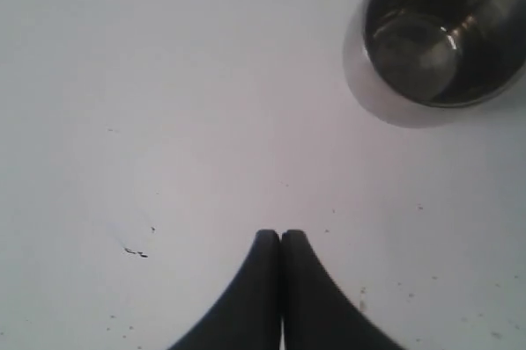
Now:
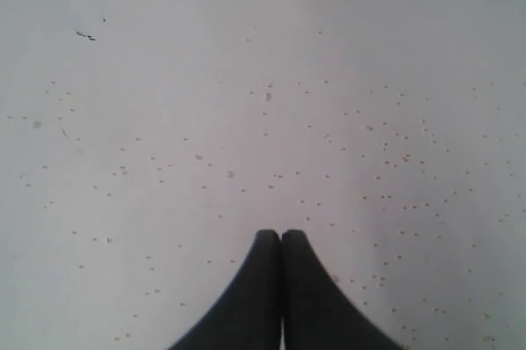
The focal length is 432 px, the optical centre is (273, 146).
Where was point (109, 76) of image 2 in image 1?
[173, 303]
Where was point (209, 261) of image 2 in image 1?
out of view
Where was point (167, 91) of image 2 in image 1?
hidden
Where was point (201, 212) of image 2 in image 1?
out of view
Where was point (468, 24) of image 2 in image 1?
out of view
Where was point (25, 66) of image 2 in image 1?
[81, 302]
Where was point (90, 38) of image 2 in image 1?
[141, 254]
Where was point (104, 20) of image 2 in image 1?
[154, 231]
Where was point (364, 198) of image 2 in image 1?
out of view
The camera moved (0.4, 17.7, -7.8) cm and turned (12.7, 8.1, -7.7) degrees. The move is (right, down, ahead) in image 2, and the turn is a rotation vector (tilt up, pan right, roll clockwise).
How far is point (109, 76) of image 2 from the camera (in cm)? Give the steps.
Match in image 1: (173, 303)
Lens distortion: small
With the camera's turn undone = (173, 303) rotated by (-12.7, -8.1, 7.7) degrees = (59, 412)
Disparity in y = 412 - 76 = 336 px
Pixels from centre = 412 - 146 = 266 px
Depth = (focal length * move down - pixels from centre * move ahead) / disparity = (432 * 17.7 - 266 * (-7.8)) / 336 = (7646.4 - (-2074.8)) / 336 = 9721.2 / 336 = 28.9 cm
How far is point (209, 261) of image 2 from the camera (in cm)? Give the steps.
Match in image 1: out of view, so can't triangulate
Depth: about 26.4 cm
